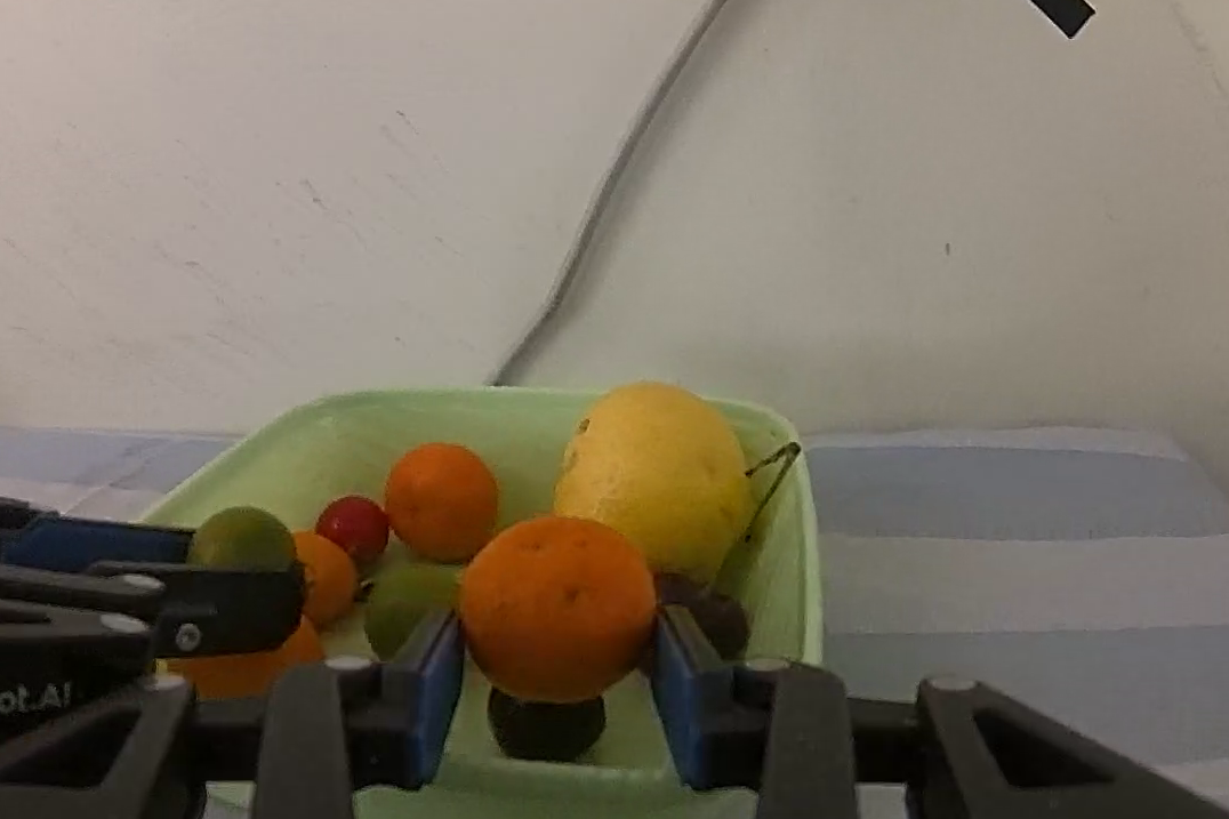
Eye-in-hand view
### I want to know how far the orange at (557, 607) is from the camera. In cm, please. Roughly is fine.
13 cm

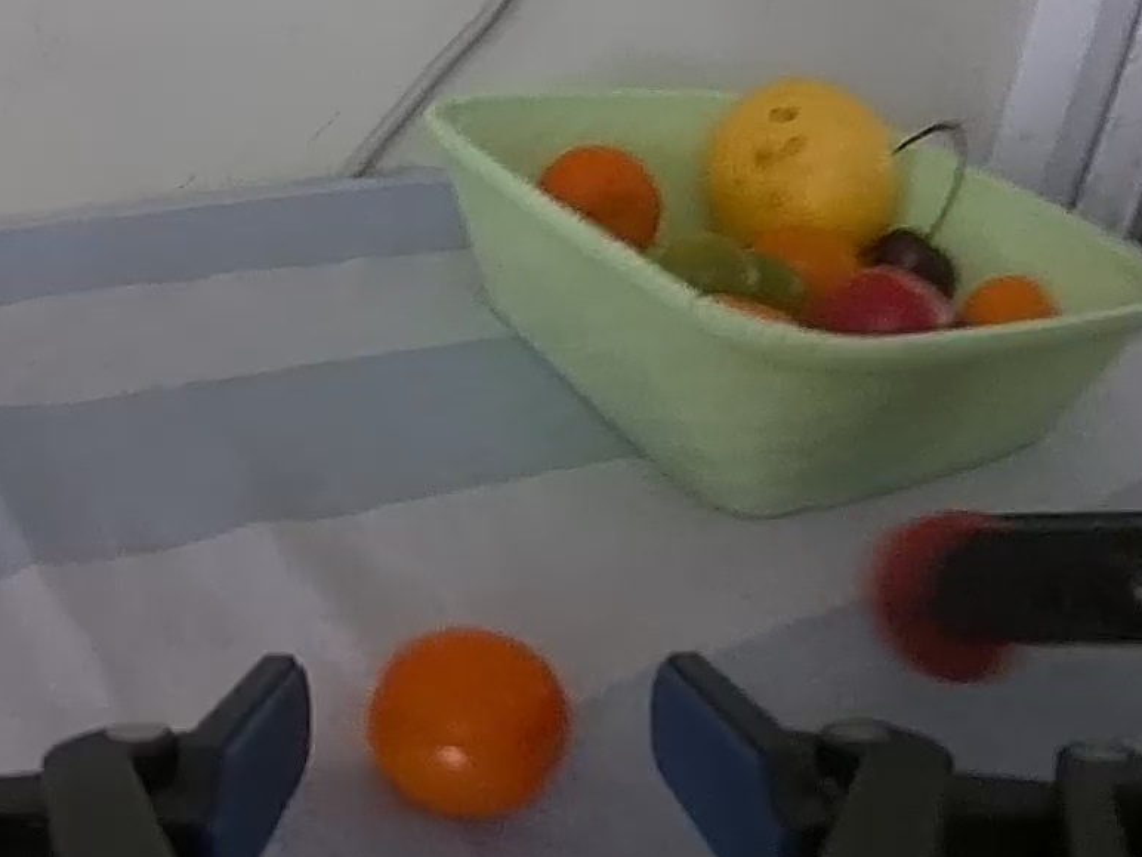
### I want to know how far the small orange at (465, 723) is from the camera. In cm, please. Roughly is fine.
15 cm

